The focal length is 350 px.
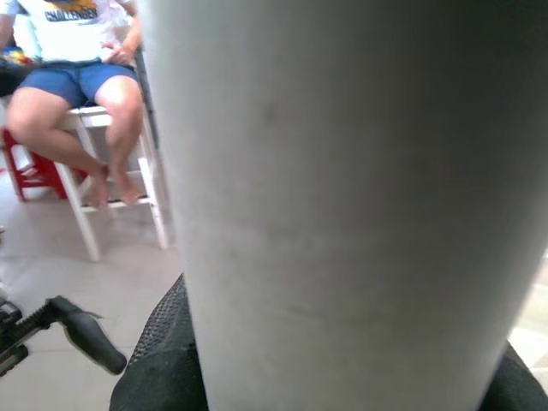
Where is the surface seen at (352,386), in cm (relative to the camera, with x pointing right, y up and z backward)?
(1.5, -3.5, -6.4)

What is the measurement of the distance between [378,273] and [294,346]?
21 millimetres

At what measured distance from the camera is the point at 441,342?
59mm

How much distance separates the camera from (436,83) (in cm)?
4.5

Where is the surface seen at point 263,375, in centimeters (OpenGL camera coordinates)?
(-0.2, -3.3, -6.5)

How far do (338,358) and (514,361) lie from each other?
0.132 ft

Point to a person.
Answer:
(77, 77)

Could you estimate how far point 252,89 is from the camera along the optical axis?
0.155 ft

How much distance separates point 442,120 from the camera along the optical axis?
0.05 metres

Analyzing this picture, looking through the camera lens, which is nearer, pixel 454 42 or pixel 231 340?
pixel 454 42

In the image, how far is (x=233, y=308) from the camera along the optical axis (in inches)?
2.42

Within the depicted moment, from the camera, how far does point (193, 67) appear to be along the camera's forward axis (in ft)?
0.16

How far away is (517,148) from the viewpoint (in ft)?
0.16

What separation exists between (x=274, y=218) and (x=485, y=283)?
0.118ft

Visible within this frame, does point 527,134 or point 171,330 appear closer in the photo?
point 527,134

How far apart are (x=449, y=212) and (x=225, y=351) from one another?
0.05m

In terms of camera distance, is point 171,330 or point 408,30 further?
point 171,330

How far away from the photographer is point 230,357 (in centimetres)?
6.6
